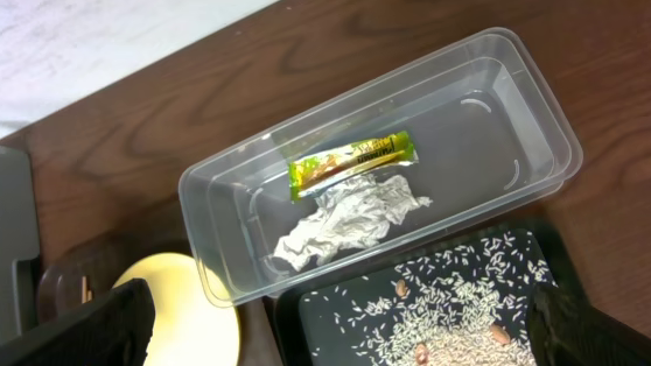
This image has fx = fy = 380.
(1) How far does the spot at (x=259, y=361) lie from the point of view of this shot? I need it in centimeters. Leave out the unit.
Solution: 40.9
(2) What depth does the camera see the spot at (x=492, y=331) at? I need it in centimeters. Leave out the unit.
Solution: 34.8
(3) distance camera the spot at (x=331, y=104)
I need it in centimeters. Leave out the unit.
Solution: 37.3
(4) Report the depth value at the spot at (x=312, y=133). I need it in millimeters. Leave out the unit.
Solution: 395
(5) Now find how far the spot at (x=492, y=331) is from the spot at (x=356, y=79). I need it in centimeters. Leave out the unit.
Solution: 29.5
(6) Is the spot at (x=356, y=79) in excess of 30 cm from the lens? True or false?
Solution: true
